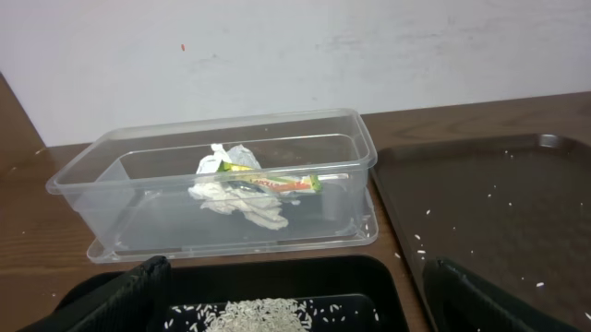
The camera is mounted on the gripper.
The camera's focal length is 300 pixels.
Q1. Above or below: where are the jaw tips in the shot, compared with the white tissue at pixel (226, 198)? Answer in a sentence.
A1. In the shot, the jaw tips are below the white tissue at pixel (226, 198).

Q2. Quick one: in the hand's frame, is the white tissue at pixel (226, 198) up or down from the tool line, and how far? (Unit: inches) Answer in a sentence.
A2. Shift 3.2 inches down.

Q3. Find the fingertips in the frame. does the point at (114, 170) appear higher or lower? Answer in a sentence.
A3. In the frame, the point at (114, 170) appears higher than the fingertips.

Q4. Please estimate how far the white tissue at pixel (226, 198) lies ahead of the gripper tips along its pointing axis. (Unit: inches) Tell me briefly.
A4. 6.8 inches ahead.

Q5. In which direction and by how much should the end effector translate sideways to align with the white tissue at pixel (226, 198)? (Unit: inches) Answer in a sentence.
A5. That's 2.7 inches to the left.

